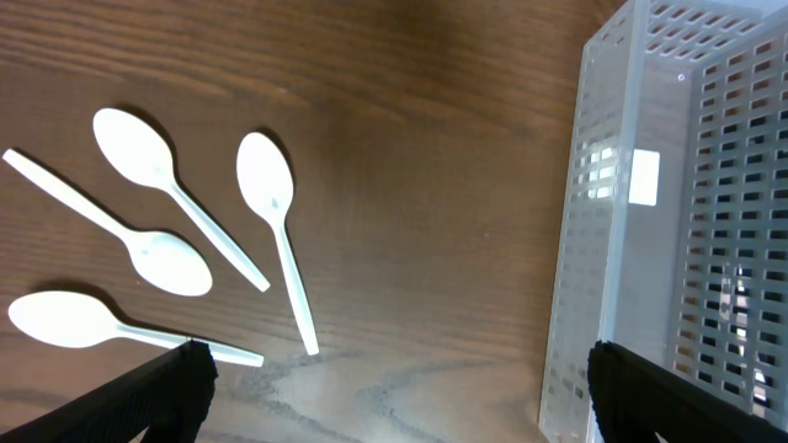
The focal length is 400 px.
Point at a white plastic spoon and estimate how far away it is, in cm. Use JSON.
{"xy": [264, 171], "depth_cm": 29.6}
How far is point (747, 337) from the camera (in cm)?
27.2
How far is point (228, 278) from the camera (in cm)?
29.6
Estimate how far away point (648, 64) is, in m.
0.333
